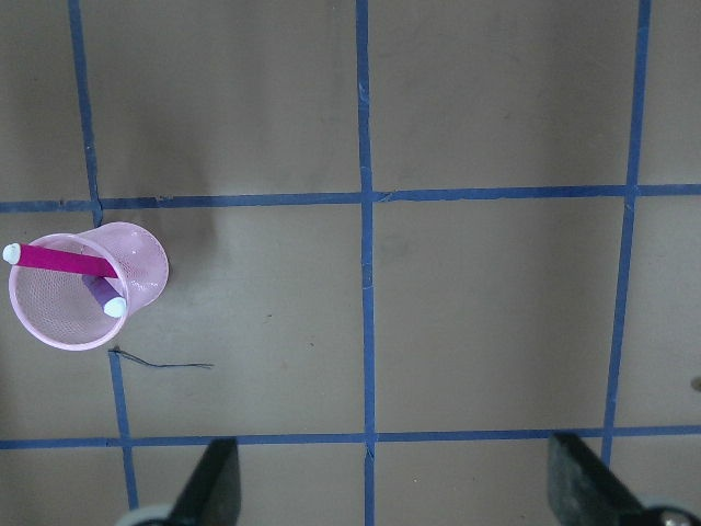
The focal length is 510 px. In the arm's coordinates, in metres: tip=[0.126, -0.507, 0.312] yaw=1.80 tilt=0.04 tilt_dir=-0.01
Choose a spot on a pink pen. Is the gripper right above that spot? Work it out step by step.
Pink pen: at (33, 256)
Where the gripper would land: (369, 275)
Gap right in the image: about -0.238 m
Gap up in the image: about 0.039 m
Image right, in the arm's axes = (cos(yaw), sin(yaw)) = (cos(1.80), sin(1.80)) = (-0.227, 0.974)
Image up, in the arm's axes = (-sin(yaw), cos(yaw)) = (-0.974, -0.227)
Move = gap right * image right + gap up * image up = -0.238 * (-0.227, 0.974) + 0.039 * (-0.974, -0.227) = (0.016, -0.241) m
Target = tip + move = (0.126, -0.507) + (0.016, -0.241) = (0.142, -0.748) m
Distance to move = sqrt(0.016^2 + (-0.241)^2) = 0.242 m
Lined up (within 0.02 m)? 0.242 >= 0.02, so no
